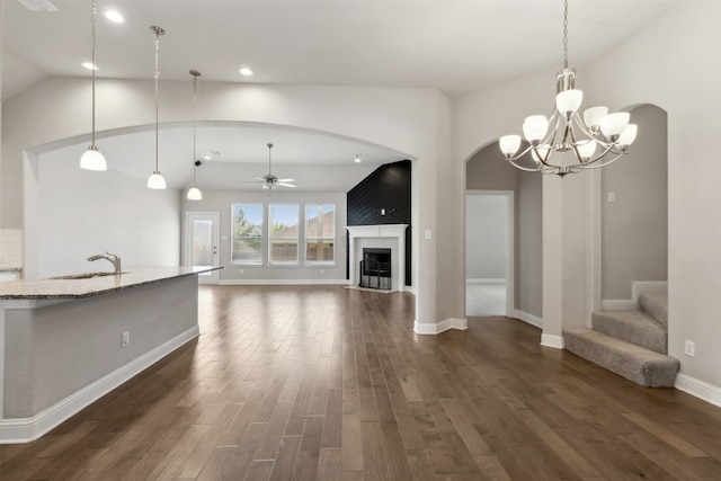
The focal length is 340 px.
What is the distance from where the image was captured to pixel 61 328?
7.97ft

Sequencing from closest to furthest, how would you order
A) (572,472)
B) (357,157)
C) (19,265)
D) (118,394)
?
1. (572,472)
2. (118,394)
3. (19,265)
4. (357,157)

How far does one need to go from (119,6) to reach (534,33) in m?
3.94

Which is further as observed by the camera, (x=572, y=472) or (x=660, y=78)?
(x=660, y=78)

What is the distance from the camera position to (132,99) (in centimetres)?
452

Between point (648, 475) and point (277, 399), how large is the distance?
7.86 ft

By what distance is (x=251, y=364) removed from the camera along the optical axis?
3535mm

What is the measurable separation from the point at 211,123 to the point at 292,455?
423 cm

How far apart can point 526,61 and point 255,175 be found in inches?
283

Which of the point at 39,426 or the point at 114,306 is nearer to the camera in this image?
the point at 39,426

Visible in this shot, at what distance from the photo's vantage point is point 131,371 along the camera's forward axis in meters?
3.18

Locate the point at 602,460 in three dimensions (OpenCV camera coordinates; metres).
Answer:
(1.40, 1.27, 2.00)

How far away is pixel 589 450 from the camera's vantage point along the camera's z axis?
6.88 ft

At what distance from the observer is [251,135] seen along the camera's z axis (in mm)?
6625

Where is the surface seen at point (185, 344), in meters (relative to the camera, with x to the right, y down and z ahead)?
(-2.13, 1.26, 4.18)

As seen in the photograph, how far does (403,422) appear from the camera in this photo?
7.87 feet

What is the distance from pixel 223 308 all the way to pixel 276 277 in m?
3.59

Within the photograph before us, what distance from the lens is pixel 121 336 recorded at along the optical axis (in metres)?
3.06

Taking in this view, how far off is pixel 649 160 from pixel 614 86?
1.06 meters

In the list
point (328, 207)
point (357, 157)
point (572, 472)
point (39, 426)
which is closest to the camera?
point (572, 472)

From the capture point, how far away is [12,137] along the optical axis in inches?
174

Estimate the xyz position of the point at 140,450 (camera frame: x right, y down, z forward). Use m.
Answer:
(-1.34, 1.27, 2.09)

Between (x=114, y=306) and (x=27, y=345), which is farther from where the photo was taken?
(x=114, y=306)
